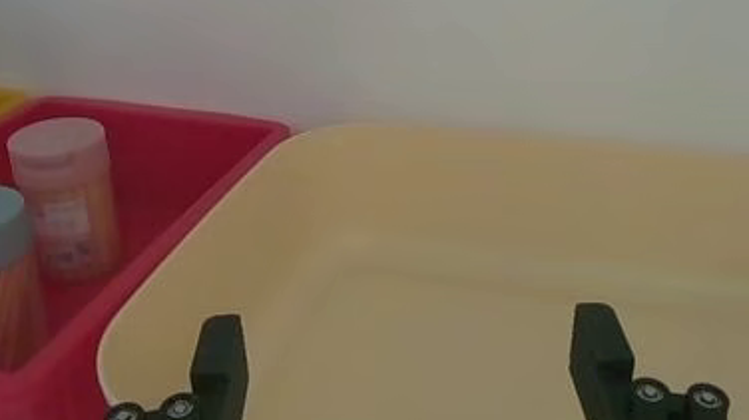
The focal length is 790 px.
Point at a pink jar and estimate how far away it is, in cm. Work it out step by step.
Position in the image: (62, 174)
Opposite edges: (52, 121), (84, 279)
Size in pixels = √((84 - 52)² + (279 - 121)²) = 161 px
Actual size ≈ 8.8 cm
Distance = focal length × actual size / size in pixels = 790 × 8.8 / 161 = 43.2 cm
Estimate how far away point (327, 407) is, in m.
0.347
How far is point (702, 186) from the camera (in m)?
0.399
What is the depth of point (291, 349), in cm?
38.3
